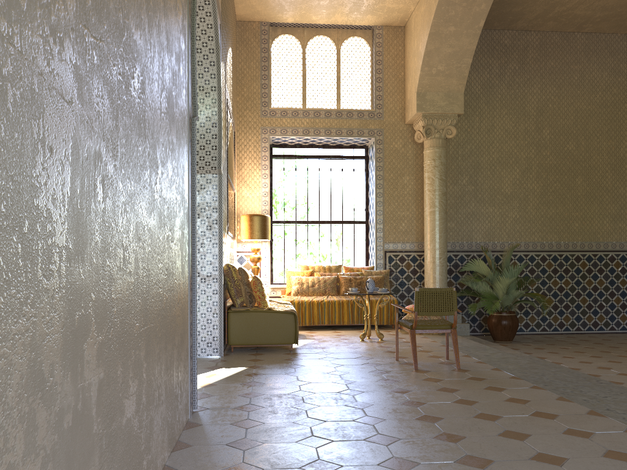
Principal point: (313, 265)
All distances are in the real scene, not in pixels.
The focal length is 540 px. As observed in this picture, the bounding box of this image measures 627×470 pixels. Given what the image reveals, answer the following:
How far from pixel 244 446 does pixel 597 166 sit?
46.2ft

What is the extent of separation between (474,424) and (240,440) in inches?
88.1

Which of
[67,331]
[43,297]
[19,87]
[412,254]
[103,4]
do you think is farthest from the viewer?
[412,254]

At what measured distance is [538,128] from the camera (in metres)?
14.9

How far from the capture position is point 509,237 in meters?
14.8

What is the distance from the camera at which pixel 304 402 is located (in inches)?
239

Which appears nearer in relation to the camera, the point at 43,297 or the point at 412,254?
the point at 43,297

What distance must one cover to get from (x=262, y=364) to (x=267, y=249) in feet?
20.1

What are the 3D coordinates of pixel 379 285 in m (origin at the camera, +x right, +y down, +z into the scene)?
(1.68, 0.51, 13.72)

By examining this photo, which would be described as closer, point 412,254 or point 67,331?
point 67,331

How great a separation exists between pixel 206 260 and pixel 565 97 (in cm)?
1144

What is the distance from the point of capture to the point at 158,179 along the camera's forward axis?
3.95m

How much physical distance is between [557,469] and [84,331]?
138 inches

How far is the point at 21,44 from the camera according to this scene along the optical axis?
1754 mm

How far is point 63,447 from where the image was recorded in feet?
6.89

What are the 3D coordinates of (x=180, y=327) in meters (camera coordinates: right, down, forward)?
(-1.21, 0.57, 4.92)

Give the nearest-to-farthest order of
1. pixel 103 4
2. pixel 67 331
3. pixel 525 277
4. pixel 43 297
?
pixel 43 297, pixel 67 331, pixel 103 4, pixel 525 277

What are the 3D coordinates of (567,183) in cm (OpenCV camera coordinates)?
(702, -226, 1495)

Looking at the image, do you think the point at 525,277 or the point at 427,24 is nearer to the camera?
the point at 427,24

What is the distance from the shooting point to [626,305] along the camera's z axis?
15.1 metres

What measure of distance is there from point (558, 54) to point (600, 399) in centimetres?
1197

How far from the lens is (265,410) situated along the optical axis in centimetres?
575

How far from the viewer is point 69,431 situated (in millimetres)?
2166
